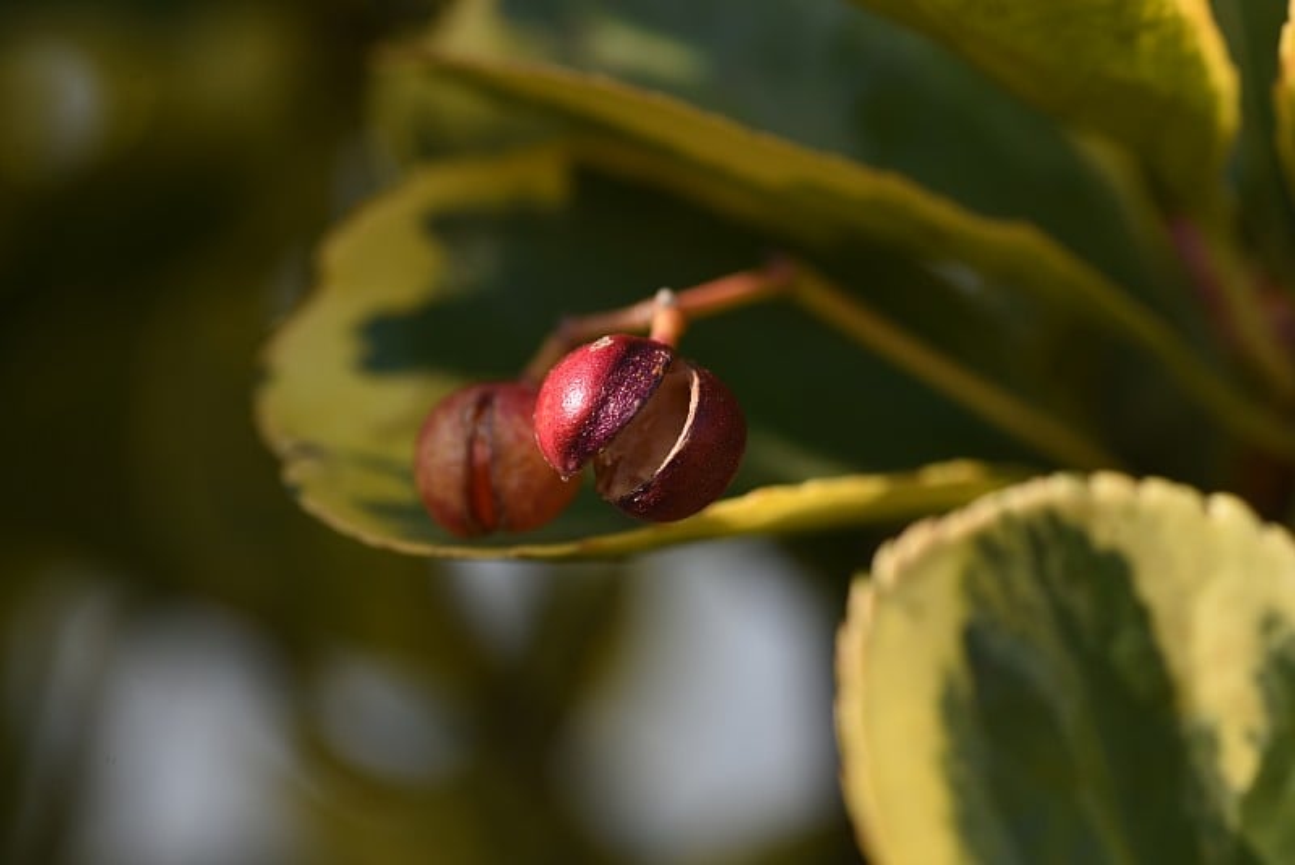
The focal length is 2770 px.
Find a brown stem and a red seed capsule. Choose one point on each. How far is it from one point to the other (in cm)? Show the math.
Brown stem: at (666, 311), depth ≈ 11.2 cm
Red seed capsule: at (641, 426), depth ≈ 10.5 cm
Gap across the image ≈ 0.5 cm
Depth gap = 11.2 − 10.5 = 0.7 cm
Straight-line distance = √(gap across the image² + depth gap²) = √(0.5² + 0.7²) = 0.9 cm
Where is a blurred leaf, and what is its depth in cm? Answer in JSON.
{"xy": [497, 311], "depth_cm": 13.3}
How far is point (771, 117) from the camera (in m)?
0.134
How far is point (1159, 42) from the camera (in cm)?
10.9
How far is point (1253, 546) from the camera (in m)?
0.102
